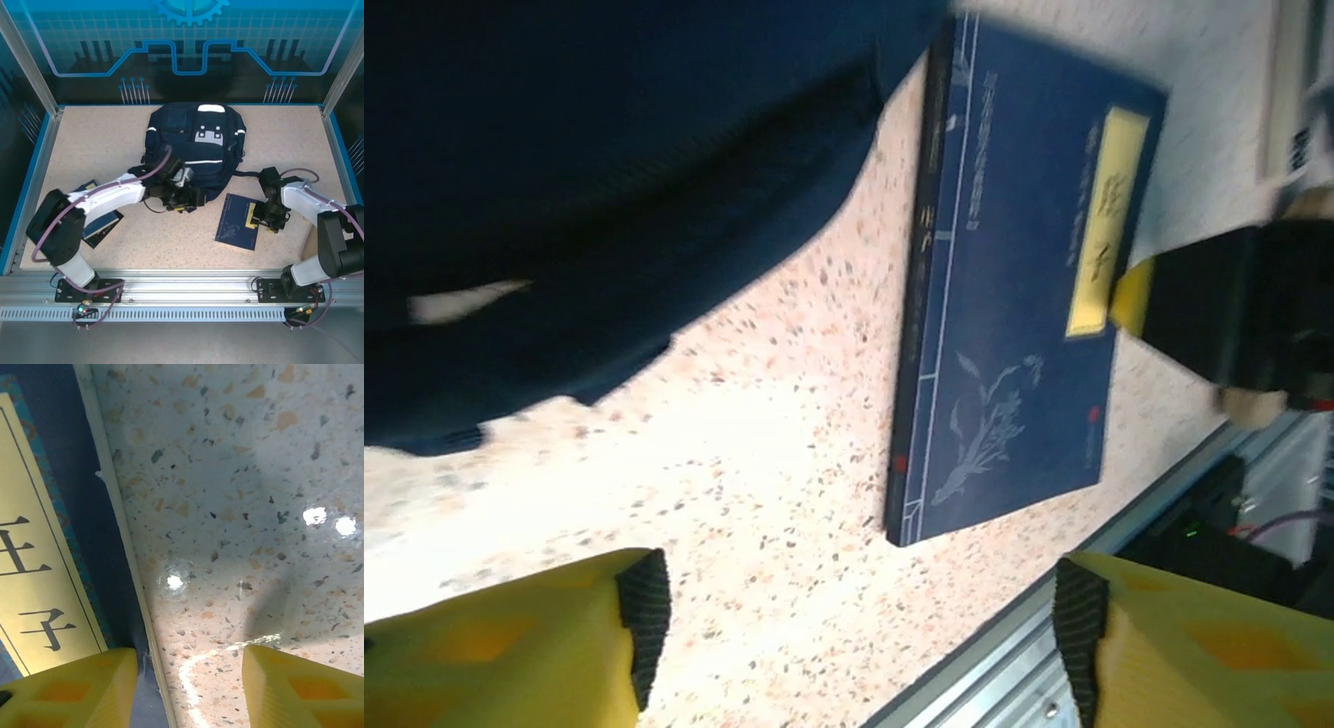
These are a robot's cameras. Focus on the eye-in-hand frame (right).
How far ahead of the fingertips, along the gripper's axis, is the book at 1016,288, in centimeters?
14.9 cm.
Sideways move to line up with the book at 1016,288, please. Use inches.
2.4 in to the right.
